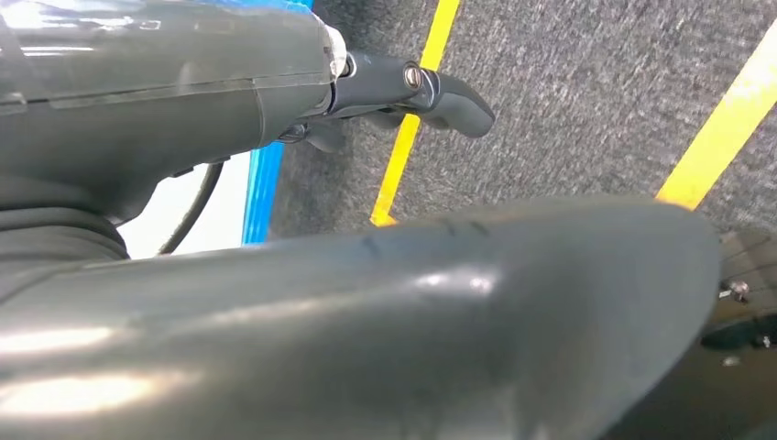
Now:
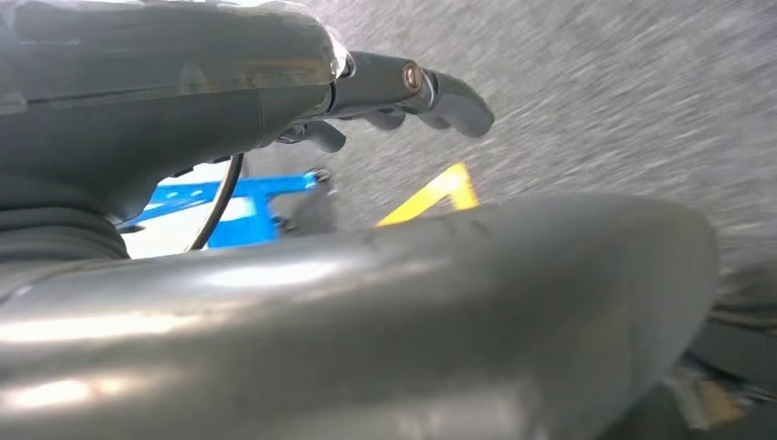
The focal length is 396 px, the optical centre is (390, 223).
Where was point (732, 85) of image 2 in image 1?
[636, 84]
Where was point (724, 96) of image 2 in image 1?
[629, 93]
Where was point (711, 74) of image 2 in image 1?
[621, 72]
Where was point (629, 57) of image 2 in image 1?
[557, 48]
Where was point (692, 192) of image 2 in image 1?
[598, 175]
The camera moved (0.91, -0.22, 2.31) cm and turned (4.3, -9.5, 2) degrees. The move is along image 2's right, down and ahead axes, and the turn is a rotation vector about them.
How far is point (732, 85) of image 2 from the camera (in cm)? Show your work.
In image 1: (636, 84)
Lens distortion: small
With the camera's turn undone = (636, 84) rotated by (-4.3, 9.5, -2) degrees = (725, 91)
Disparity in x = 725 − 732 = -7 px, too small to triangulate
Depth by eye ≈ 47.0 cm
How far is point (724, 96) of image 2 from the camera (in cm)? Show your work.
In image 1: (629, 93)
Lens distortion: small
With the camera's turn undone = (629, 93) rotated by (-4.3, 9.5, -2) degrees = (717, 101)
Disparity in x = 717 − 724 = -7 px, too small to triangulate
Depth by eye ≈ 47.7 cm
